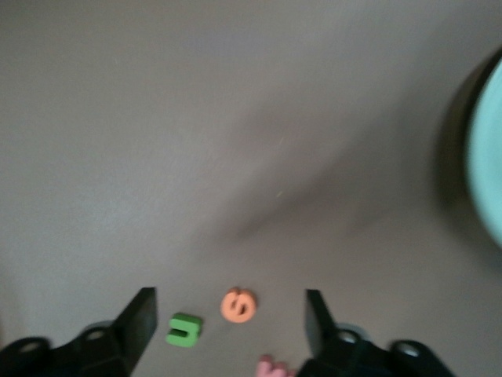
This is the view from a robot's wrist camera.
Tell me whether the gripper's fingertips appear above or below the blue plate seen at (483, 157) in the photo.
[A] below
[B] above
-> A
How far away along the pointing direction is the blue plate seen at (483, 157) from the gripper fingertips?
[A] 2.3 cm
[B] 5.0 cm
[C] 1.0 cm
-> B
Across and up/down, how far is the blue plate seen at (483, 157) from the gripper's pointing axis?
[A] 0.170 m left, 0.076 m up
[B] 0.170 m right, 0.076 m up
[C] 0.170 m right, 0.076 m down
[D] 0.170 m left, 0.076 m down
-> B
